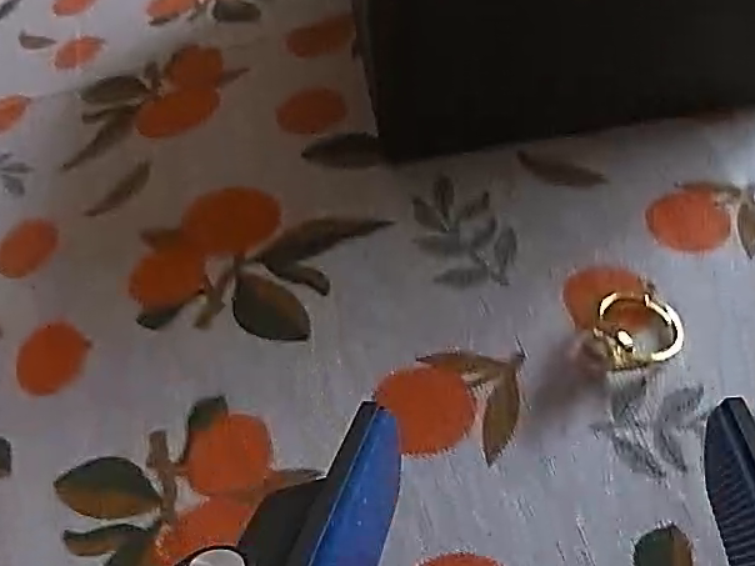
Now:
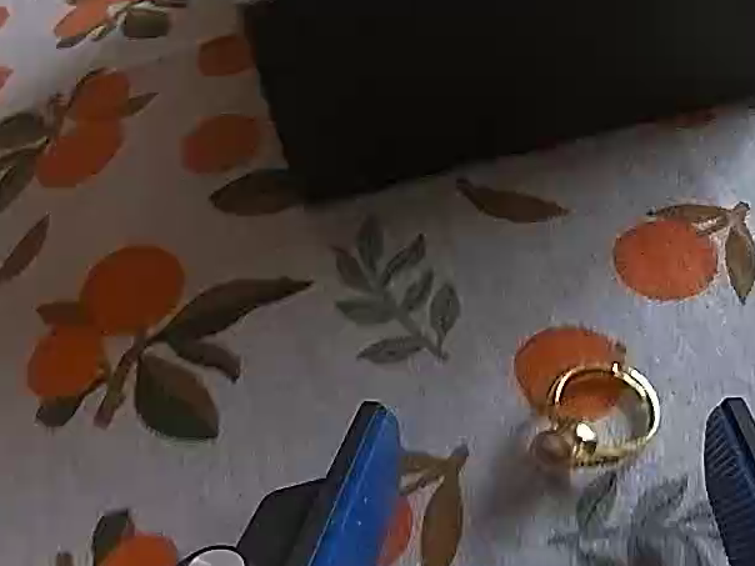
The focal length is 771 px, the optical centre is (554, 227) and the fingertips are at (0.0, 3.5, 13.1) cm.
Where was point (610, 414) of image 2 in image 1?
[642, 331]
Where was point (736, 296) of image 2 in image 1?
[745, 253]
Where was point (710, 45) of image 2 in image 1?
[731, 55]
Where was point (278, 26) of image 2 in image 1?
[388, 7]
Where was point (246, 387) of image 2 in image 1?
[335, 301]
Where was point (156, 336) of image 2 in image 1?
[253, 259]
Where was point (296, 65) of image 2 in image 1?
[398, 42]
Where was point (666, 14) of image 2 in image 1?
[698, 25]
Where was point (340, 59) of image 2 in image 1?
[440, 37]
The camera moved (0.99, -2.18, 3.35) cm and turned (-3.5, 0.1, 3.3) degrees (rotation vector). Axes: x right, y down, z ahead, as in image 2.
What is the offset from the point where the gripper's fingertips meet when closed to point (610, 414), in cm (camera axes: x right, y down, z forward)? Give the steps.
Match in image 1: (642, 331)
Lens distortion: small
Without the rotation = (642, 331) rotated by (3.5, -0.1, -3.3) degrees = (645, 278)
Parallax in y = 278 - 414 = -136 px
Pixels from centre = 278 - 227 = 51 px
Depth = (focal length * move down - pixels from centre * move ahead) / parallax = (771 * (-2.18) - 51 * 3.35) / (-136) = (-1680.78 - 170.85) / (-136) = -1851.63 / (-136) = 13.6 cm
Right of the camera = (x - centre x) * depth / focal length = (610 - 554) * 13.6 / 771 = 1.0 cm
Down from the camera = (y - centre y) * depth / focal length = (414 - 227) * 13.6 / 771 = 3.3 cm
From the fingertips = (right, down, depth) - fingertips = (1.0, 3.3, 13.6) - (0.0, 3.5, 13.1) = (1.0, -0.2, 0.5) cm
Between the fingers? maybe
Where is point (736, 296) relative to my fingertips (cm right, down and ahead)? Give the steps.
Match in image 1: (745, 253)
Lens distortion: small
Without the rotation = (745, 253) rotated by (3.5, -0.1, -3.3) degrees = (743, 195)
Parallax in y = 195 - 296 = -101 px
Pixels from centre = 195 - 227 = -32 px
Depth = (focal length * move down - pixels from centre * move ahead) / parallax = (771 * (-2.18) - (-32) * 3.35) / (-101) = (-1680.78 - (-107.2)) / (-101) = -1573.58 / (-101) = 15.6 cm
Right of the camera = (x - centre x) * depth / focal length = (736 - 554) * 15.6 / 771 = 3.7 cm
Down from the camera = (y - centre y) * depth / focal length = (296 - 227) * 15.6 / 771 = 1.4 cm
From the fingertips = (right, down, depth) - fingertips = (3.7, 1.4, 15.6) - (0.0, 3.5, 13.1) = (3.7, -2.1, 2.5) cm
Between the fingers? no
